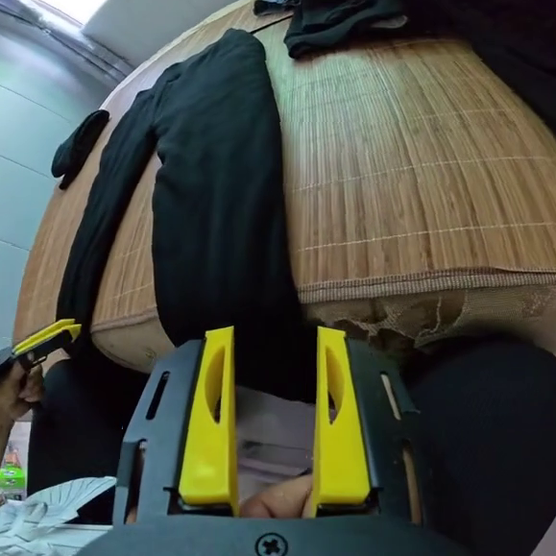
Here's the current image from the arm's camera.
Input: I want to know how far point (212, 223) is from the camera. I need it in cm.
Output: 29.5 centimetres.
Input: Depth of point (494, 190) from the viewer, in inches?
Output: 7.1 inches.
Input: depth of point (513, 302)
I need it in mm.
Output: 159 millimetres.
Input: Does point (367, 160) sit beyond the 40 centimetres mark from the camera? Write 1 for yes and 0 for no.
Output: 0
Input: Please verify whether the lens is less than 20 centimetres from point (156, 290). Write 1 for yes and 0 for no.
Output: 0
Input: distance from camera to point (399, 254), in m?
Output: 0.201 metres.
